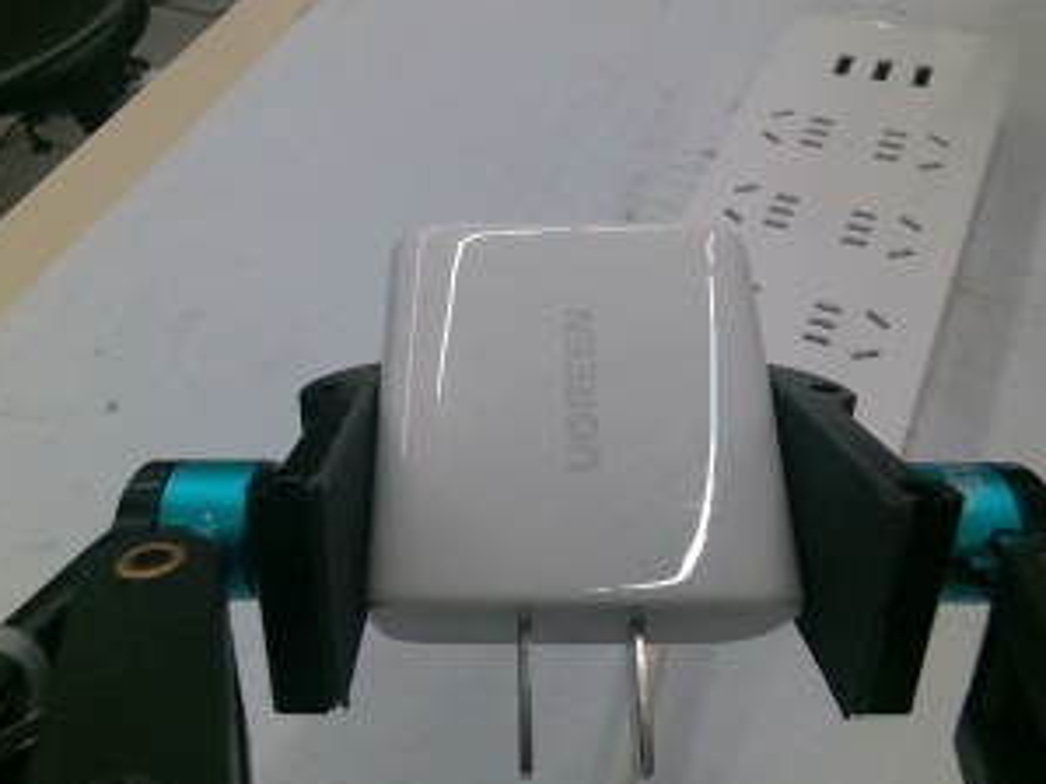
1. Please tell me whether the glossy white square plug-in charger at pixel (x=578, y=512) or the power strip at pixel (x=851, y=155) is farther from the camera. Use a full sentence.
Of the glossy white square plug-in charger at pixel (x=578, y=512) and the power strip at pixel (x=851, y=155), the one farther from the camera is the power strip.
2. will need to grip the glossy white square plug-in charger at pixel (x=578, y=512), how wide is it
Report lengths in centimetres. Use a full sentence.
To fit around the glossy white square plug-in charger at pixel (x=578, y=512), the fingers should spread 4.9 cm.
